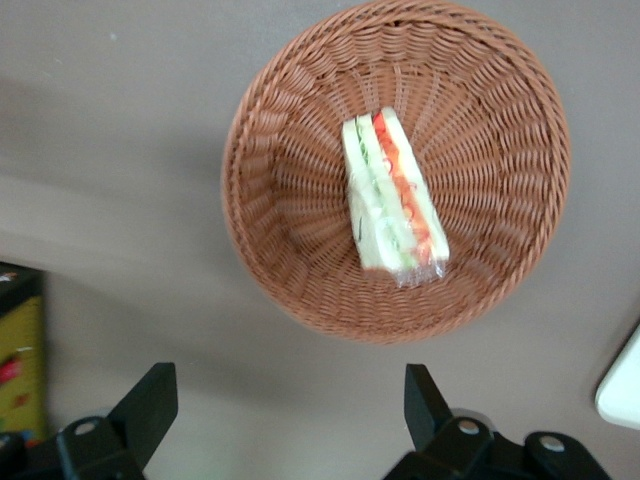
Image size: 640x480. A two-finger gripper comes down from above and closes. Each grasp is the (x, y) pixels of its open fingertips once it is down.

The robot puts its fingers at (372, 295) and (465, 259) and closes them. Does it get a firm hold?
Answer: No

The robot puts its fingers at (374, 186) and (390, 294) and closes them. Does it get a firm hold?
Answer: Yes

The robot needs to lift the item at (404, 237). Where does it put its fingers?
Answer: [[349, 254], [457, 211]]

